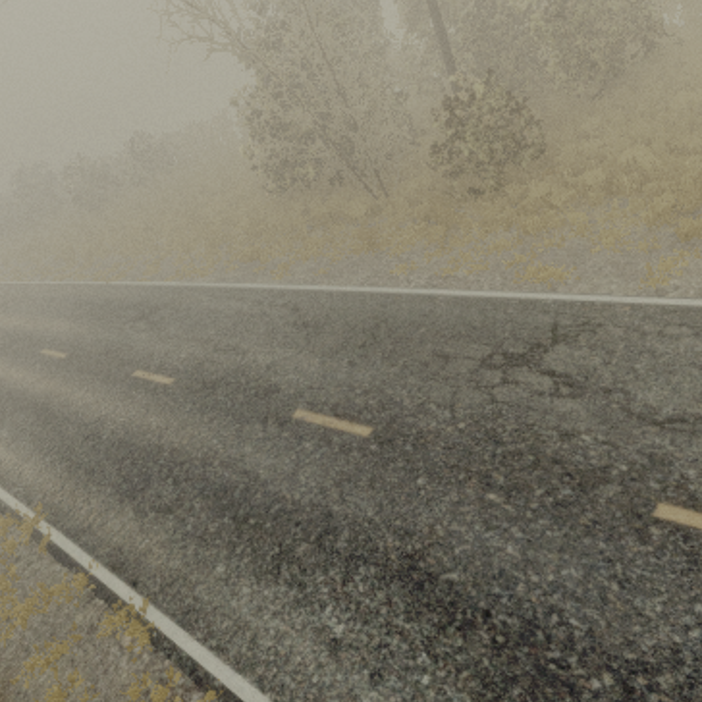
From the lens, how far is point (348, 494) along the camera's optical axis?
858 centimetres

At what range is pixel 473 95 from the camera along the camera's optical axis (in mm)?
13646

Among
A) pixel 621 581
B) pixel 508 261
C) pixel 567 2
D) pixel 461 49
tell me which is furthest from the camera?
pixel 461 49

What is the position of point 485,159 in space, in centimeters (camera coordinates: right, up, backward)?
(303, 436, -1367)

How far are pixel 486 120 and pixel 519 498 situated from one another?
949cm

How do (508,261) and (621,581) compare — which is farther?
(508,261)

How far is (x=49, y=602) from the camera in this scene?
984cm

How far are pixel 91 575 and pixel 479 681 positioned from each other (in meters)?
6.48

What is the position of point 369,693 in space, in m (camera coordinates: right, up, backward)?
(0.19, -3.43, -6.41)

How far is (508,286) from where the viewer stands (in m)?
11.3

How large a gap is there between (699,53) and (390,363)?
1278 cm

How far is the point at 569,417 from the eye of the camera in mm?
7943

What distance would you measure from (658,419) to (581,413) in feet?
2.97

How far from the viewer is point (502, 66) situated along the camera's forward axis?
17203mm

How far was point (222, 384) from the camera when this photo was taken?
40.7 feet

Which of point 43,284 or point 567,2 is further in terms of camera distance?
point 43,284

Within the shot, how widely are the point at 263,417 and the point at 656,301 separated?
6602 mm

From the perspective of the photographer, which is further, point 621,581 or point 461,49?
point 461,49

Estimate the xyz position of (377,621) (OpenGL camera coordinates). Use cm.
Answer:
(29, -295, -695)

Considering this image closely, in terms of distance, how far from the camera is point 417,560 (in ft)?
23.9

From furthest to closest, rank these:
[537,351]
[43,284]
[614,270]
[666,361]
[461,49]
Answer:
1. [43,284]
2. [461,49]
3. [614,270]
4. [537,351]
5. [666,361]

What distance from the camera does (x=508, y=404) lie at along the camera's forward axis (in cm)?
861
